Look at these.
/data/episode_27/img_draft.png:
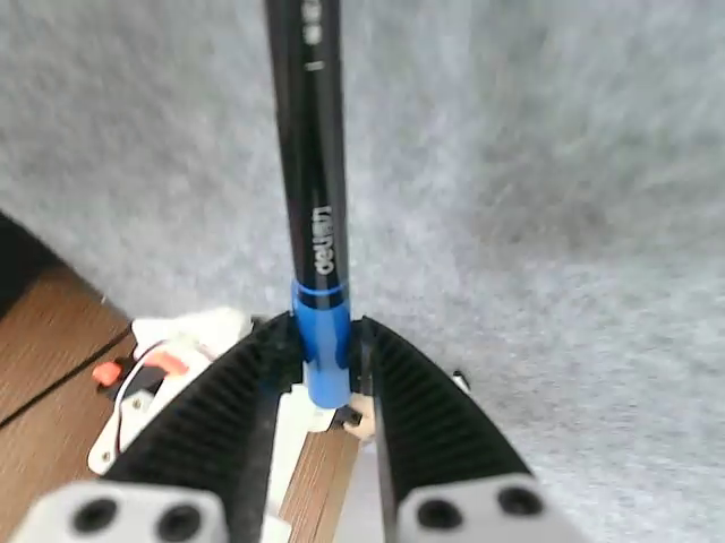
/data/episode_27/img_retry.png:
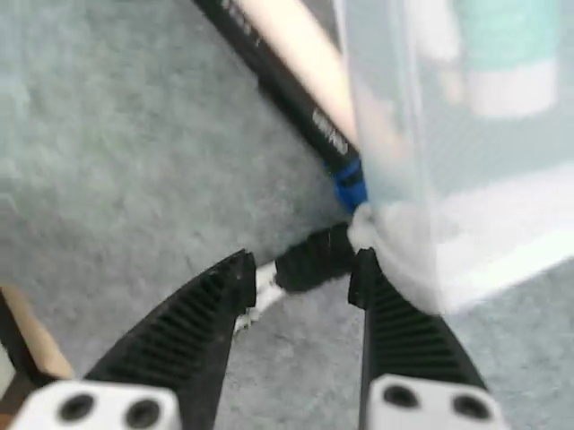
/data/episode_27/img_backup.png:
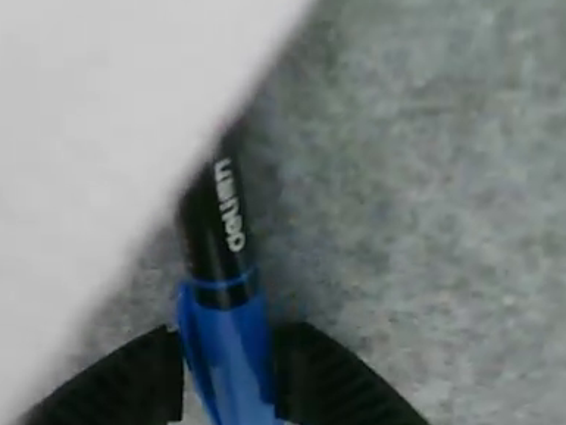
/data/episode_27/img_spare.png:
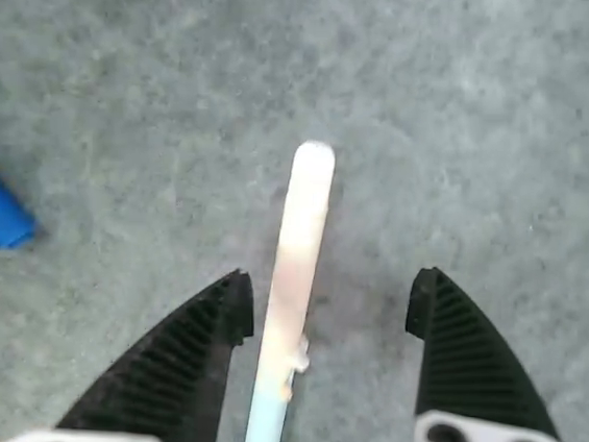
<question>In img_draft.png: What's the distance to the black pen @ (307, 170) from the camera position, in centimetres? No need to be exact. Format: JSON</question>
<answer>{"estimate_cm": 10}</answer>
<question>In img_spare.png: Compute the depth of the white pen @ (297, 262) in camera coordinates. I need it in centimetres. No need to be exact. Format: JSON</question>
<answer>{"estimate_cm": 14}</answer>
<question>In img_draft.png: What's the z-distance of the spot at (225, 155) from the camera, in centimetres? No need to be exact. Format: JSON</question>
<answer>{"estimate_cm": 15}</answer>
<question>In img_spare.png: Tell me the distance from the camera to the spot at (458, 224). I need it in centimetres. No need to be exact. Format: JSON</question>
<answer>{"estimate_cm": 14}</answer>
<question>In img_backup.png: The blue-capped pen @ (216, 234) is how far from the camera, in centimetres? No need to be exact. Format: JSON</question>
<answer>{"estimate_cm": 9}</answer>
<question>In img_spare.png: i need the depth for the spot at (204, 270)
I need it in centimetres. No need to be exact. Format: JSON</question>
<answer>{"estimate_cm": 14}</answer>
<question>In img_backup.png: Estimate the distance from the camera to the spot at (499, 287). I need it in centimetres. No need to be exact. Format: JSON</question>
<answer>{"estimate_cm": 10}</answer>
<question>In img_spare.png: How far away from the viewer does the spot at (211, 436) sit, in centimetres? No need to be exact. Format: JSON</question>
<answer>{"estimate_cm": 10}</answer>
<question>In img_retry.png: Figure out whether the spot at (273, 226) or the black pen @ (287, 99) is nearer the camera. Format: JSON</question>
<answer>{"estimate": "black pen @ (287, 99)"}</answer>
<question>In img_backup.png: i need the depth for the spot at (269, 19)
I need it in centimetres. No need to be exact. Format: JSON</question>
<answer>{"estimate_cm": 8}</answer>
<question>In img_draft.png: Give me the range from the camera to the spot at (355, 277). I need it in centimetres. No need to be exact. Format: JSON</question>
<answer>{"estimate_cm": 17}</answer>
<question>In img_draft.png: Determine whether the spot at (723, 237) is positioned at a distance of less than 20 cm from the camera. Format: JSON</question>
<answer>{"estimate": true}</answer>
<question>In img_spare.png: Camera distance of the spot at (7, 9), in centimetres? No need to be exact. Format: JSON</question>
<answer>{"estimate_cm": 12}</answer>
